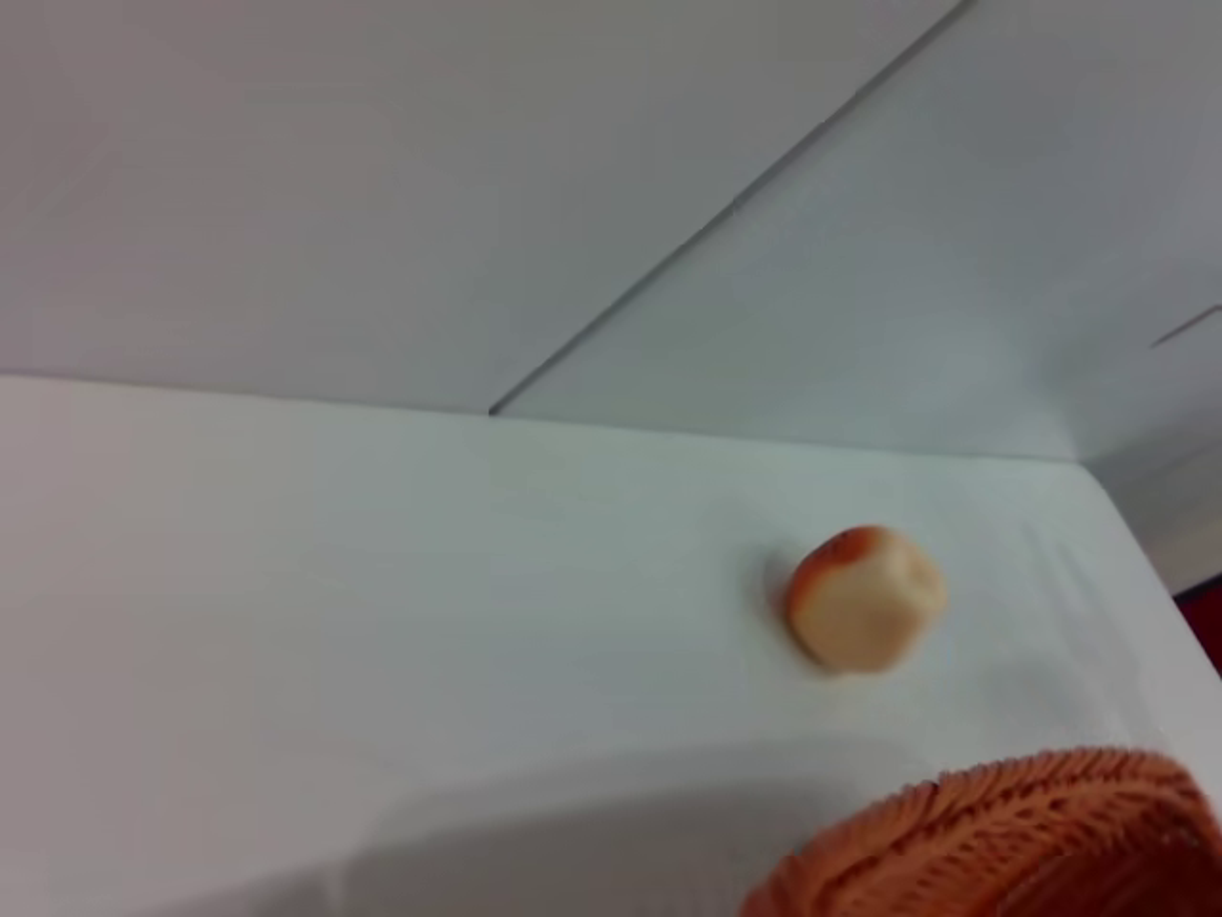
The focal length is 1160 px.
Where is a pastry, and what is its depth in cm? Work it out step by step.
Pixel: (867, 597)
Opposite edges: (807, 654), (915, 546)
Apparent span = sqrt((915 - 807)^2 + (654 - 546)^2) = 153 px
Real span: about 6.0 cm
Depth = focal length * real span / apparent span = 1160 * 6.0 / 153 = 45.5 cm
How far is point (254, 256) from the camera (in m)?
0.292
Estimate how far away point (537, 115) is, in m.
0.288
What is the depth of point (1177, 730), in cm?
68.4
